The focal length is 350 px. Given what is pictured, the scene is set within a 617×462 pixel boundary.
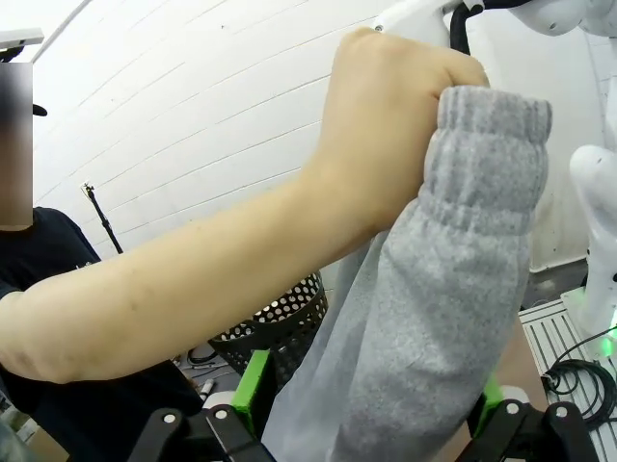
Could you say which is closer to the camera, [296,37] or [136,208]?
[296,37]

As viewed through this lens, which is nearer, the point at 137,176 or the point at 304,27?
the point at 304,27

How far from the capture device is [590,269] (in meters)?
0.55

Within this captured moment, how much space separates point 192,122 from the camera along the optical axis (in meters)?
1.74

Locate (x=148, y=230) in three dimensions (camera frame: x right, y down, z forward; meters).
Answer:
(-1.022, -0.038, 2.087)

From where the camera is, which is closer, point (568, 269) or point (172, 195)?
point (568, 269)

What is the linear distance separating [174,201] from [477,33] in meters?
1.84

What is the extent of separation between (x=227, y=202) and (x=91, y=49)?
1306mm

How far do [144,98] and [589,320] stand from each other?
214.4cm

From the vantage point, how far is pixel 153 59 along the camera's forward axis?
1599 mm

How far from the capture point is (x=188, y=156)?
5.973ft

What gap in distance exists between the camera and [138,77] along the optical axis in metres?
1.66

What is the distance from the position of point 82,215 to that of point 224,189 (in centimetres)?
122.4

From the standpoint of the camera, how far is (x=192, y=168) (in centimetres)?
184.9

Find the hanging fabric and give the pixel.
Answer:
(434,289)

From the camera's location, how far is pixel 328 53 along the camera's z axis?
1.49 metres

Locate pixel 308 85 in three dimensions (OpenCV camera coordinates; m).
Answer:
(0.005, -0.725, 1.566)

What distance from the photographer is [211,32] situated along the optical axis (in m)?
1.50
